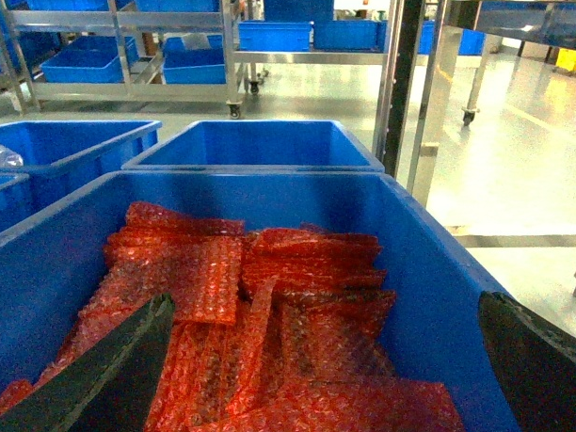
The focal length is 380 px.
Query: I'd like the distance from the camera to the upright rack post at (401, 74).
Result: Depth: 0.693 m.
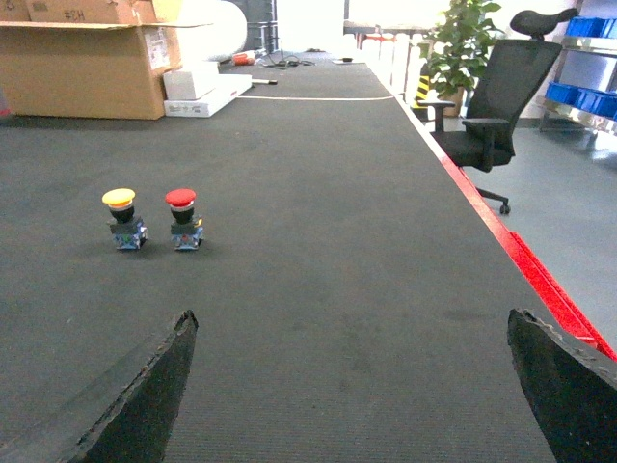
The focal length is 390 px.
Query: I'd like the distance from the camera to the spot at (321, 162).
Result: Depth: 0.854 m.
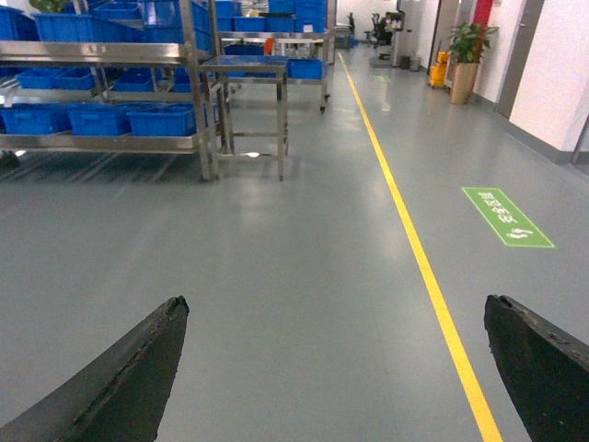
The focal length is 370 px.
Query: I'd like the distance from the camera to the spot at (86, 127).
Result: Depth: 2.407 m.
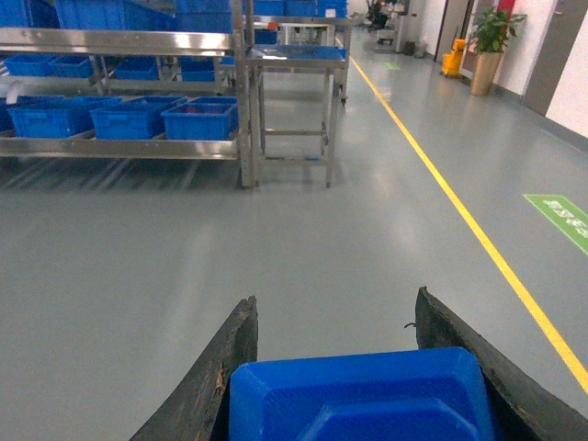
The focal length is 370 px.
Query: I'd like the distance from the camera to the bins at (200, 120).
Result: Depth: 2.020 m.
